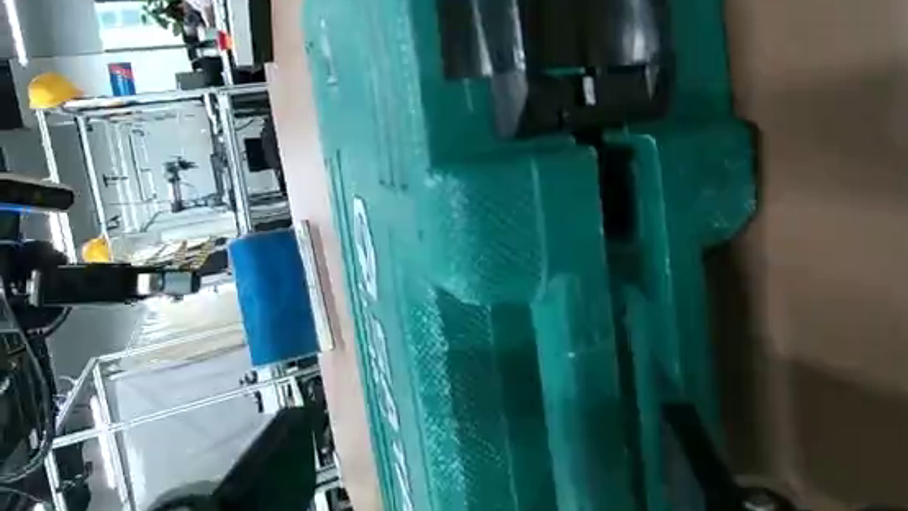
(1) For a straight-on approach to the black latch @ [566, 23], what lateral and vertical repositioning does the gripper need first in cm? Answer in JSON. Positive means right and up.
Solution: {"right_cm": 1.7, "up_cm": 9.2}
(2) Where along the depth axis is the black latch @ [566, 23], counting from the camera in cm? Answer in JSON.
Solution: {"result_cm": 13.9}
